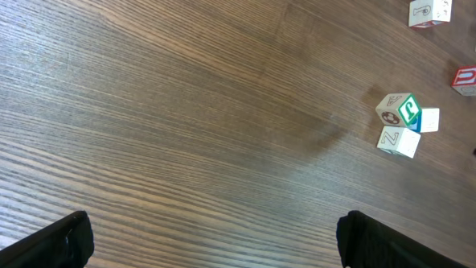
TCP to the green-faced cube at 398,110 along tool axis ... 21 cm.
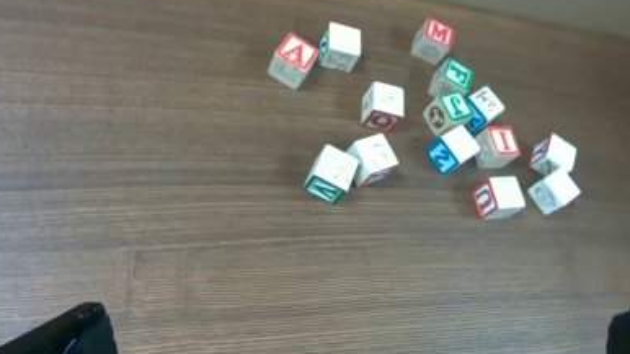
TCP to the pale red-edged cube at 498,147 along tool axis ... 37 cm.
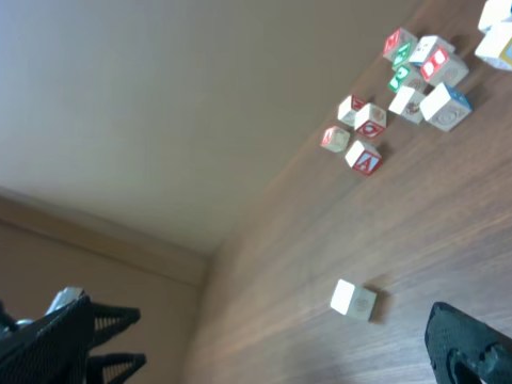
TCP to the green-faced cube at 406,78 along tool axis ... 35 cm.
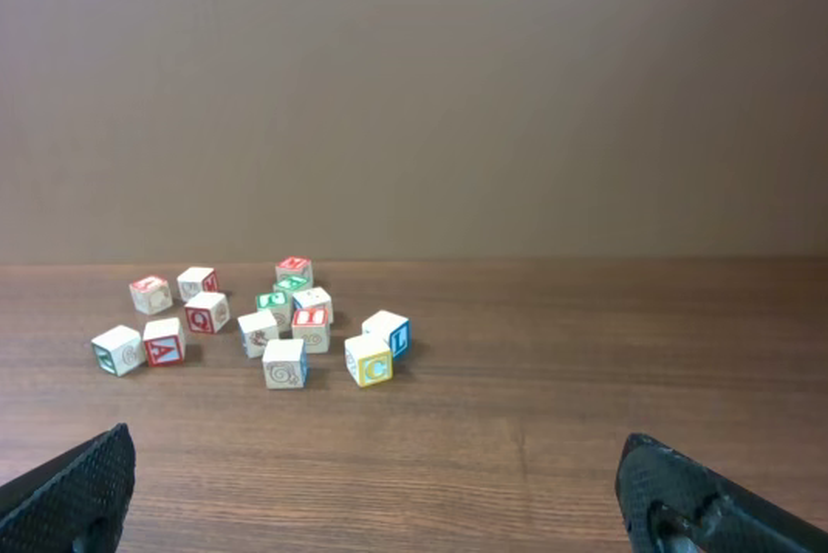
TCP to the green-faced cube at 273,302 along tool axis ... 36 cm.
